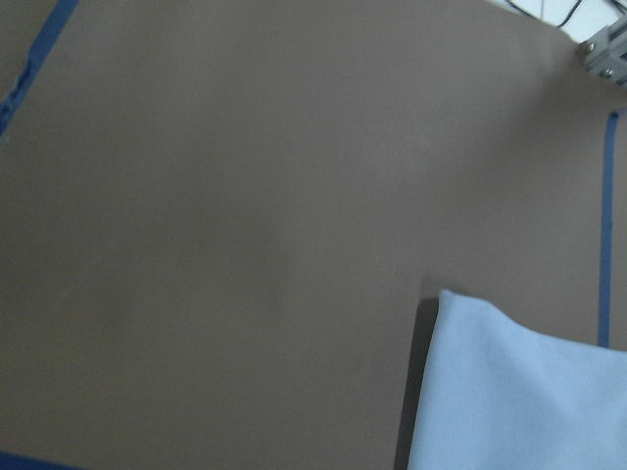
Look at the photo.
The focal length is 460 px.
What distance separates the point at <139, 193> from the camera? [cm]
Around 25.1 centimetres.
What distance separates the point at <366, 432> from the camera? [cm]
Around 25.3 centimetres.
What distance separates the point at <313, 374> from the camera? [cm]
Around 25.3 centimetres.
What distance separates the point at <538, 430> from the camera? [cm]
Around 28.5 centimetres.
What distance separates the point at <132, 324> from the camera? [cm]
Around 23.3 centimetres.
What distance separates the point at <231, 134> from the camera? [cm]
Around 27.6 centimetres.
